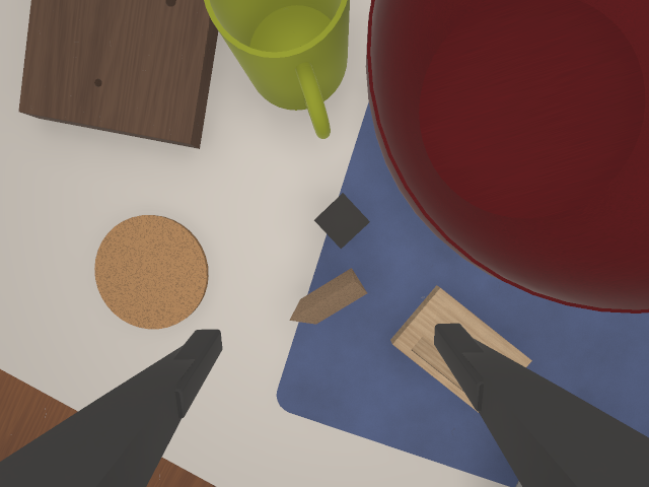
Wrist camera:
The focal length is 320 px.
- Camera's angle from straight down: 5 deg
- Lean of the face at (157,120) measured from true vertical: 90 deg
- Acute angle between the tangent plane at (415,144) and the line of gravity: 45 deg
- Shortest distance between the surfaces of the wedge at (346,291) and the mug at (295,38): 9.5cm
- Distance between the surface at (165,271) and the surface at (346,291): 15.3cm
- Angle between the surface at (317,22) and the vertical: 90 deg
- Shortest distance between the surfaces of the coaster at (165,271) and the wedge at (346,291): 7.9cm
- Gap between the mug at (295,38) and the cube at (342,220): 3.8cm
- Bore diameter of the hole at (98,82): 0.6cm
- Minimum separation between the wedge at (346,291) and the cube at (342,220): 2.0cm
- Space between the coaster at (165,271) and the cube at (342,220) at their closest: 9.7cm
